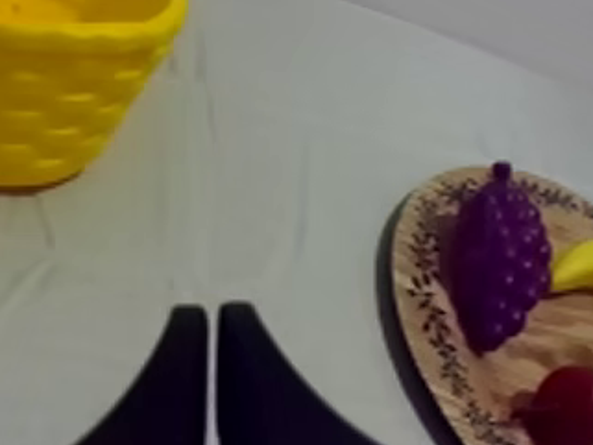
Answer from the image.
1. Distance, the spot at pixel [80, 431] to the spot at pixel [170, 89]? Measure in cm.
Best guess: 26.9 centimetres.
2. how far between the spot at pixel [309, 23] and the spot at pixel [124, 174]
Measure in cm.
29.6 centimetres
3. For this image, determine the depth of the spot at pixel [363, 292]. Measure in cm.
Approximately 41.4 centimetres.
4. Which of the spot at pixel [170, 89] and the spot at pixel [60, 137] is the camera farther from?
It would be the spot at pixel [170, 89].
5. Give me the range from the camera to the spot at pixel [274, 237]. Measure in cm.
Its depth is about 41.8 centimetres.
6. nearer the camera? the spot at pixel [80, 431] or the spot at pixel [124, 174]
Pretty sure it's the spot at pixel [80, 431].
